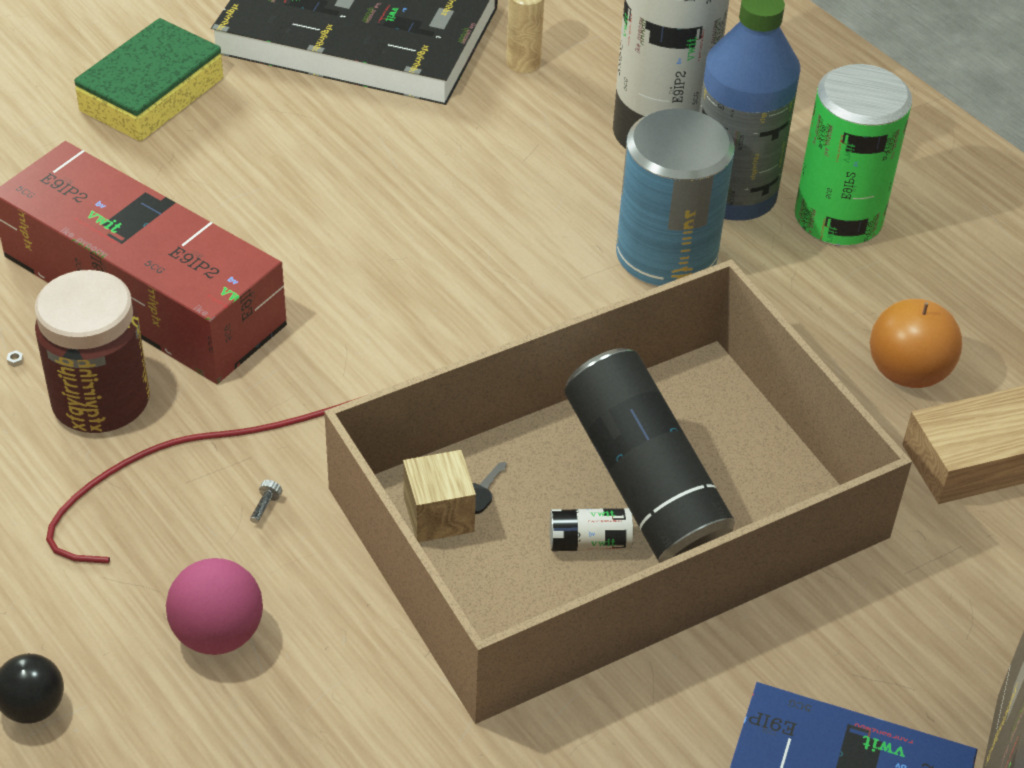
Query: Depth reading at the surface at column 982, row 417 in metres? Roughly is fine. Number only.
Result: 1.2
Query: is the sponge at column 149, row 79 behind the can at column 647, row 454 depth-wise
Result: yes
Query: Estimate the camera's range to the block at column 439, row 496. (in metres) Roughly is fine. Number only.
Result: 1.2
Query: Tell me how far into the scene the bolt at column 267, row 494 sits, measured from the camera. (in metres) Roughly is fine. Number only.
Result: 1.2
